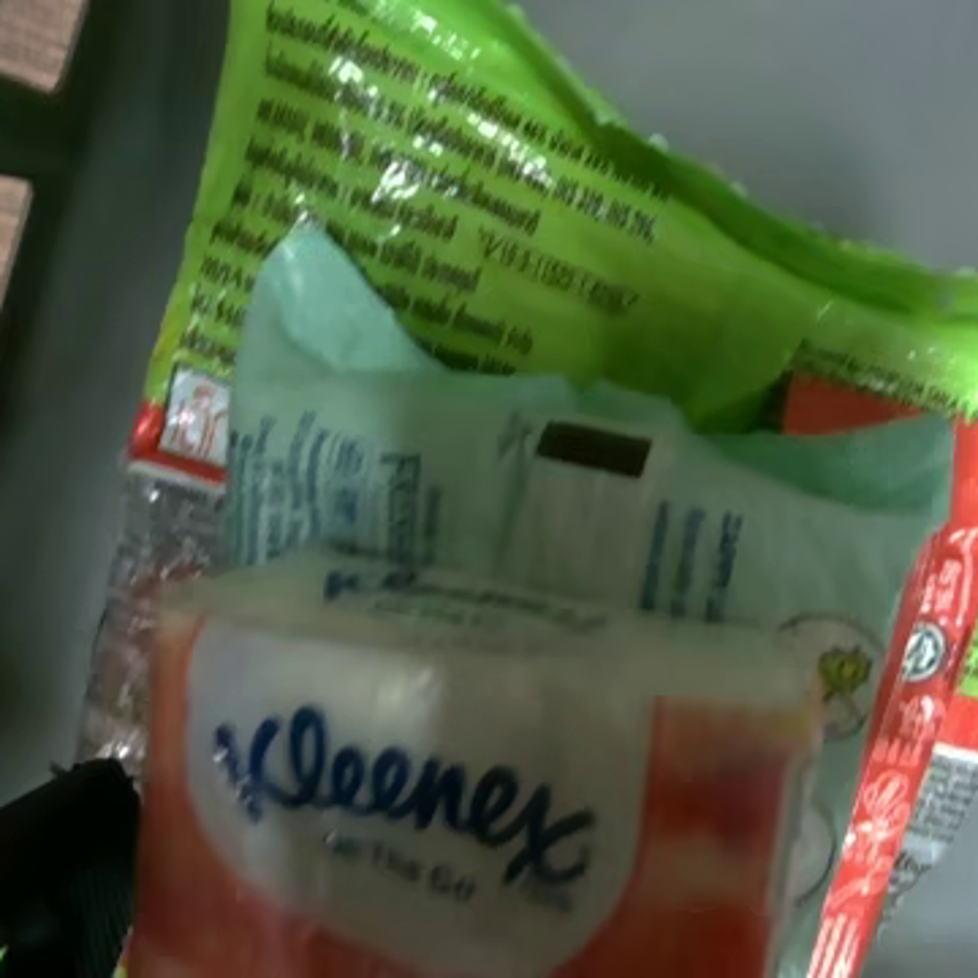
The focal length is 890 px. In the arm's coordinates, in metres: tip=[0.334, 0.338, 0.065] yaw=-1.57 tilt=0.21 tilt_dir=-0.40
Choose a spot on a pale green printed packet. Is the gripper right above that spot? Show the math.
Pale green printed packet: at (503, 503)
Where the gripper would land: (555, 622)
Offset right in the picture ≈ -0.007 m
Offset up in the picture ≈ 0.035 m
Picture right, in the arm's axes = (cos(yaw), sin(yaw)) = (cos(-1.57), sin(-1.57)) = (0.001, -1.000)
Picture up, in the arm's axes = (-sin(yaw), cos(yaw)) = (1.000, 0.001)
Move = offset right * picture right + offset up * picture up = -0.007 * (0.001, -1.000) + 0.035 * (1.000, 0.001) = (0.035, 0.007) m
Target = tip + move = (0.334, 0.338) + (0.035, 0.007) = (0.369, 0.345) m
Length of the move = sqrt(0.035^2 + 0.007^2) = 0.036 m
Lined up (within 0.02 m)? 0.036 >= 0.02, so no
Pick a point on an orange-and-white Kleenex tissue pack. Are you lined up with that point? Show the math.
Orange-and-white Kleenex tissue pack: at (476, 789)
Where the gripper would land: (555, 622)
Offset right in the picture ≈ -0.009 m
Offset up in the picture ≈ 0.019 m, ignoring height (the point only appears below the landing spot because of the viewpoint)
Picture right, in the arm's axes = (cos(yaw), sin(yaw)) = (cos(-1.57), sin(-1.57)) = (0.001, -1.000)
Picture up, in the arm's axes = (-sin(yaw), cos(yaw)) = (1.000, 0.001)
Move = offset right * picture right + offset up * picture up = -0.009 * (0.001, -1.000) + 0.019 * (1.000, 0.001) = (0.019, 0.009) m
Target = tip + move = (0.334, 0.338) + (0.019, 0.009) = (0.353, 0.347) m
Length of the move = sqrt(0.019^2 + 0.009^2) = 0.021 m
Lined up (within 0.02 m)? 0.021 >= 0.02, so no
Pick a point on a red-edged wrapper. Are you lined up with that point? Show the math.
Red-edged wrapper: at (952, 677)
Where the gripper would land: (555, 622)
Offset right in the picture ≈ 0.053 m
Offset up in the picture ≈ 0.002 m
Picture right, in the arm's axes = (cos(yaw), sin(yaw)) = (cos(-1.57), sin(-1.57)) = (0.001, -1.000)
Picture up, in the arm's axes = (-sin(yaw), cos(yaw)) = (1.000, 0.001)
Move = offset right * picture right + offset up * picture up = 0.053 * (0.001, -1.000) + 0.002 * (1.000, 0.001) = (0.002, -0.053) m
Target = tip + move = (0.334, 0.338) + (0.002, -0.053) = (0.336, 0.285) m
Length of the move = sqrt(0.002^2 + (-0.053)^2) = 0.053 m
Lined up (within 0.02 m)? 0.053 >= 0.02, so no
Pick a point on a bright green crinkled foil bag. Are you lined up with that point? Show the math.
Bright green crinkled foil bag: at (528, 188)
Where the gripper would land: (555, 622)
Offset right in the picture ≈ -0.004 m
Offset up in the picture ≈ 0.064 m
Picture right, in the arm's axes = (cos(yaw), sin(yaw)) = (cos(-1.57), sin(-1.57)) = (0.001, -1.000)
Picture up, in the arm's axes = (-sin(yaw), cos(yaw)) = (1.000, 0.001)
Move = offset right * picture right + offset up * picture up = -0.004 * (0.001, -1.000) + 0.064 * (1.000, 0.001) = (0.064, 0.004) m
Target = tip + move = (0.334, 0.338) + (0.064, 0.004) = (0.398, 0.342) m
Length of the move = sqrt(0.064^2 + 0.004^2) = 0.064 m
Lined up (within 0.02 m)? 0.064 >= 0.02, so no
